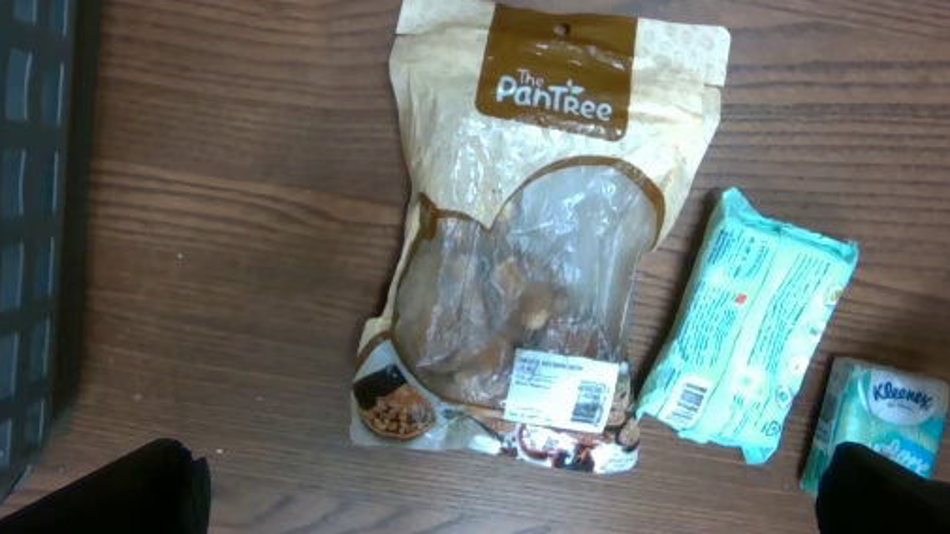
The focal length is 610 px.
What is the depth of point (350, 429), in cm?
29.7
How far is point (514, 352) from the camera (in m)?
0.287
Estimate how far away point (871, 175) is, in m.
0.318
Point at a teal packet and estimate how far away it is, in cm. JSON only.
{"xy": [774, 269], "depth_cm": 29.2}
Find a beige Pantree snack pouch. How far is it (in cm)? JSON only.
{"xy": [559, 106], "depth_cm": 28.0}
